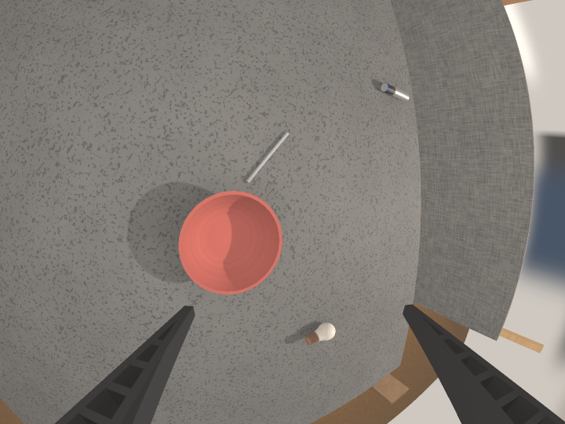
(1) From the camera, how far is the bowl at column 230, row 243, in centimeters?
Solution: 22.2
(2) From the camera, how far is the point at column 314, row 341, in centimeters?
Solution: 27.3
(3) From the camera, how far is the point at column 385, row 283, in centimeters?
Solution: 34.4
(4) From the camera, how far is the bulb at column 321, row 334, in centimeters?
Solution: 27.6
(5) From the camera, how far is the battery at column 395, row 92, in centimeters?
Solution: 27.9
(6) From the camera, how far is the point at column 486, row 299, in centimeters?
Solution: 44.1
